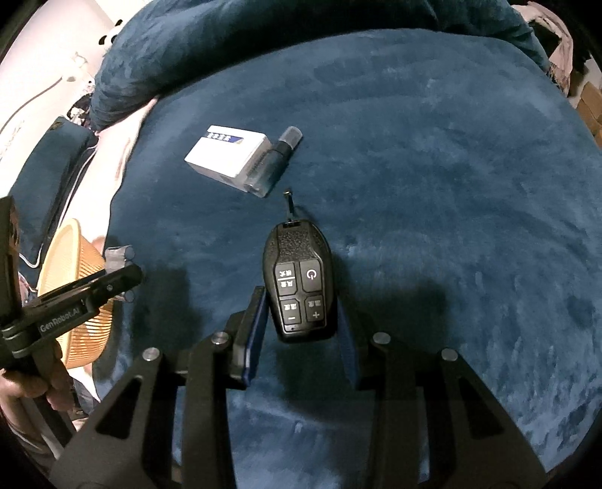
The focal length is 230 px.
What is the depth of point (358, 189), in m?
0.211
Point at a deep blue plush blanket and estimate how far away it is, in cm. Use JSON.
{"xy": [446, 172], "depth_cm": 18.6}
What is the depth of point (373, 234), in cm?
19.0
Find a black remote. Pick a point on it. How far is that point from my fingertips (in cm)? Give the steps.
Where the fingertips would meet: at (299, 303), depth ≈ 12.9 cm
Black remote: at (297, 260), depth ≈ 11.0 cm
Ahead = object depth - fingertip depth = 11.0 - 12.9 = -1.9 cm
Right of the fingertips ≈ -0.1 cm
Down from the fingertips ≈ -2.7 cm
Distance = √(ahead² + right² + down²) = √((-1.9)² + (-0.1)² + (-2.7)²) = 3.3 cm
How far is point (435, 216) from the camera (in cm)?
17.5
